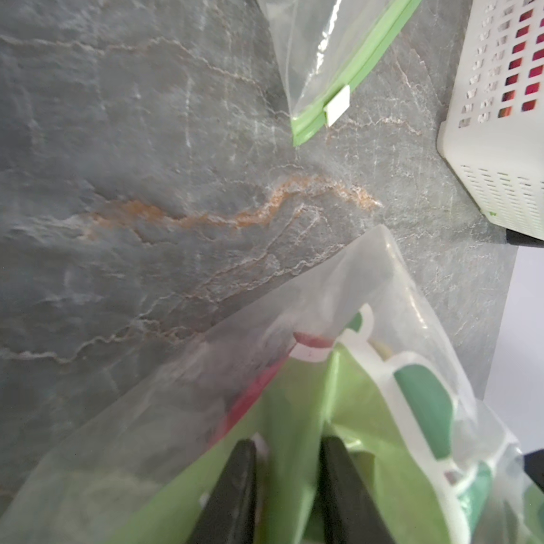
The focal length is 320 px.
Query: Distance, please: fingertips to the white basket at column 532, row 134. In cm, please. Just the number.
Result: 23.4
